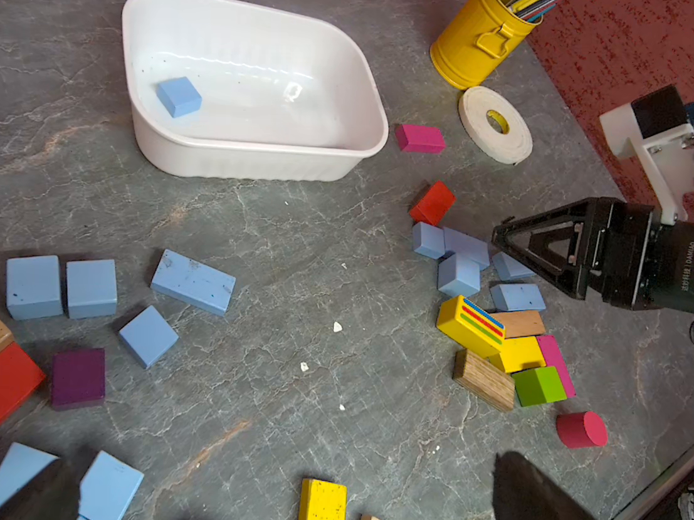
[request] Express, in the camera's frame, the shift needed to bring the white tub at (x=293, y=118) to the location of the blue cube at (x=88, y=275): left/right, up/down, forward/back.
[reply] left: 0.142 m / down: 0.145 m / back: 0.175 m
[request] Which horizontal direction in the frame should the gripper slide to get away from the purple block at (x=79, y=369)?
[reply] right
[request] compared to the white tub at (x=293, y=118), is the purple block at (x=79, y=369) farther from or closer to the camera?
[reply] closer
[request] To head to the purple block at (x=79, y=369), should the blue cube at (x=88, y=275) move down or up in the image?
[reply] down
